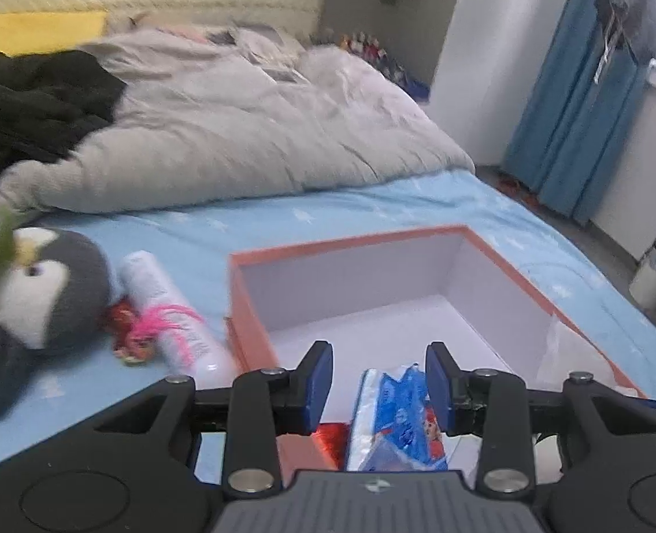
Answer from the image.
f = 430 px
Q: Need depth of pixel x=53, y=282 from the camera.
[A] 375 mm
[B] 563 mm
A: [A]
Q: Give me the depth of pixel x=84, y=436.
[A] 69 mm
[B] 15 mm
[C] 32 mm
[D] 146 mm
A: [A]
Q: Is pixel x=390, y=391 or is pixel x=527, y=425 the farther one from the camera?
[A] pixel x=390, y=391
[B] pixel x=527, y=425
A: [A]
